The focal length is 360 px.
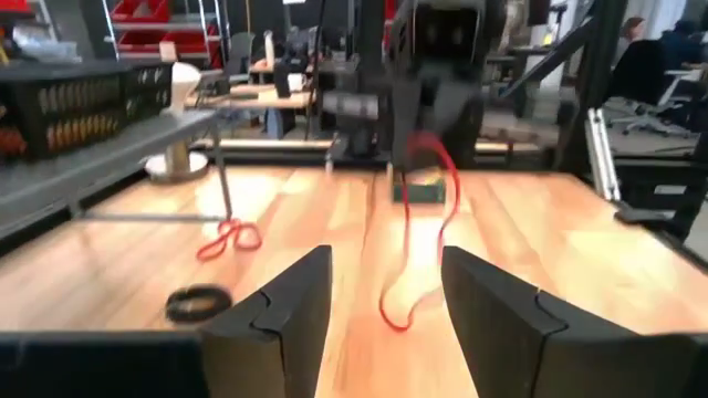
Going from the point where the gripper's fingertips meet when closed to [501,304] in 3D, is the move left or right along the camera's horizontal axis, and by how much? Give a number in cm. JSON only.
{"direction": "right", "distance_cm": 1.8}

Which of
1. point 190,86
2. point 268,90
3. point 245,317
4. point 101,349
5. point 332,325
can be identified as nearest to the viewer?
point 101,349

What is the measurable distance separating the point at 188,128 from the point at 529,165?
536mm

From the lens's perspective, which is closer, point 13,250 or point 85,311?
point 85,311

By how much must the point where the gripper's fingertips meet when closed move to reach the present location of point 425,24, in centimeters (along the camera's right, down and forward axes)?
(3.6, -13.8, 13.0)

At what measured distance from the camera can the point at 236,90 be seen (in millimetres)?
2096

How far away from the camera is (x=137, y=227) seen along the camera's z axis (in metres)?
0.447

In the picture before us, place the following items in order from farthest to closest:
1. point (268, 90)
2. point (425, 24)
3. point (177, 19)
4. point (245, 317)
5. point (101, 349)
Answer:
point (177, 19) → point (268, 90) → point (425, 24) → point (245, 317) → point (101, 349)

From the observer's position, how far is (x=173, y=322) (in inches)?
11.37

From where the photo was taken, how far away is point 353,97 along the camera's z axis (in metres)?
0.268

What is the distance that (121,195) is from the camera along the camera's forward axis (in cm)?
54.1

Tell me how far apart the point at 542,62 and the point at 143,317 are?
607 mm

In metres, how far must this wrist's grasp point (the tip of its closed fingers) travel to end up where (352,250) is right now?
0.284

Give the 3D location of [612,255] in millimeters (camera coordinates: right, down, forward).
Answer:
(269, 57, 373)

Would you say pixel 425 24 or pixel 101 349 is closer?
pixel 101 349

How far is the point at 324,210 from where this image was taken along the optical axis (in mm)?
485

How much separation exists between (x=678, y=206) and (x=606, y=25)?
0.330 meters

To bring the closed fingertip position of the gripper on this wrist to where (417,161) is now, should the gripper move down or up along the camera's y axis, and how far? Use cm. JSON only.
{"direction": "up", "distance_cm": 4.3}

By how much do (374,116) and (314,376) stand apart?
21.4 centimetres

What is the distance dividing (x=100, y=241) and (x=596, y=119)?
2.324 ft

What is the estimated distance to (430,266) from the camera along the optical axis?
360 millimetres

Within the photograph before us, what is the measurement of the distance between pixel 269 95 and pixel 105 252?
66.83 inches

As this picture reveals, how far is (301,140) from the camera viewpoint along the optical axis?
29.70 inches

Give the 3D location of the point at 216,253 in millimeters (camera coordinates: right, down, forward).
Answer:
(-152, 56, 386)

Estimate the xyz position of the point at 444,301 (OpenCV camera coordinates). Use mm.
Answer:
(76, 86, 311)

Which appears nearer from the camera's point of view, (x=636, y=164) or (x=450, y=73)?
(x=450, y=73)

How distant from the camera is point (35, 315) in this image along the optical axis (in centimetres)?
30.0
